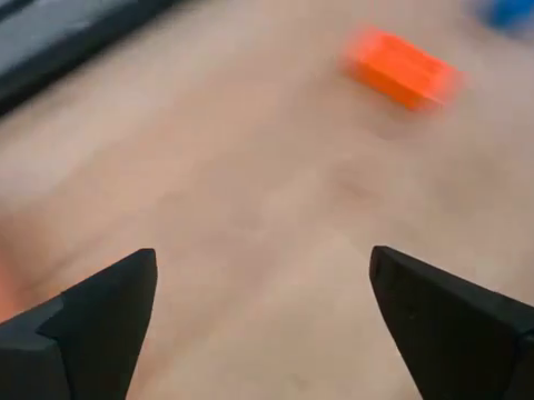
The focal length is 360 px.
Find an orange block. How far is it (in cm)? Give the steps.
Position in the image: (388, 65)
Edge pixels: (387, 93), (413, 45)
Apparent size = sqrt((413 - 387)**2 + (93 - 45)**2) = 55 px
True size ~ 3.7 cm
Depth = focal length * true size / apparent size = 360 * 3.7 / 55 = 24.2 cm
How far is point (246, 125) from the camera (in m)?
0.256
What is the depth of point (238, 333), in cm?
21.6
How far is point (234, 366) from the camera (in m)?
0.211
